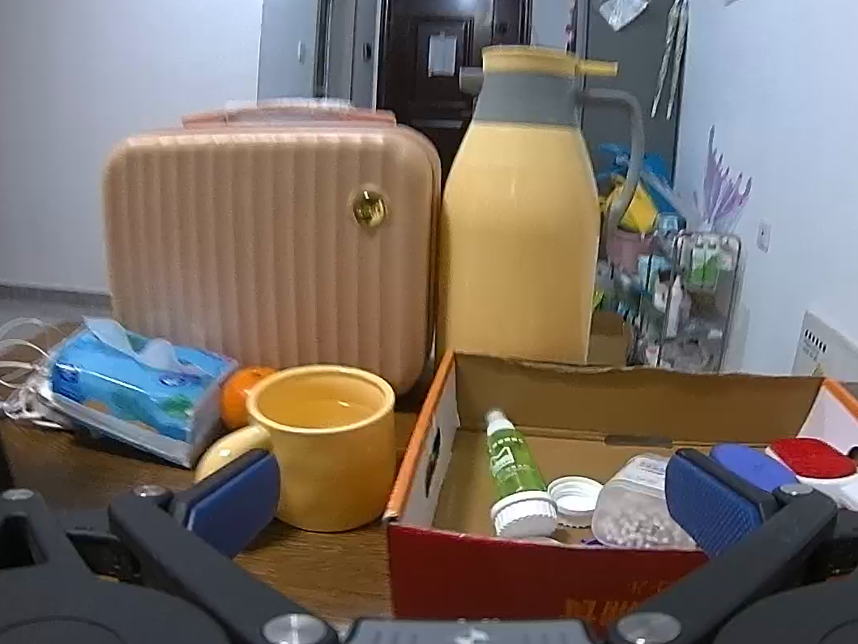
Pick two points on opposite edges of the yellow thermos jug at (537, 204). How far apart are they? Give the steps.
Actual size ~ 25.3 cm
Edge pixels: (511, 357), (564, 52)
Size in pixels = sqrt((564 - 511)**2 + (357 - 52)**2) = 310 px
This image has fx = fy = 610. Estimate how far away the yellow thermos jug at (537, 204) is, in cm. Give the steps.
Distance = focal length * actual size / size in pixels = 610 * 25.3 / 310 = 49.8 cm
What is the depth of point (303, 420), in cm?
40.9
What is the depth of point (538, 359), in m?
0.501
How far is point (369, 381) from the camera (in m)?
0.408
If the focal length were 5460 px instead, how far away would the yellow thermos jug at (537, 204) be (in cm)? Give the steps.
Distance = focal length * actual size / size in pixels = 5460 * 25.3 / 310 = 445.6 cm
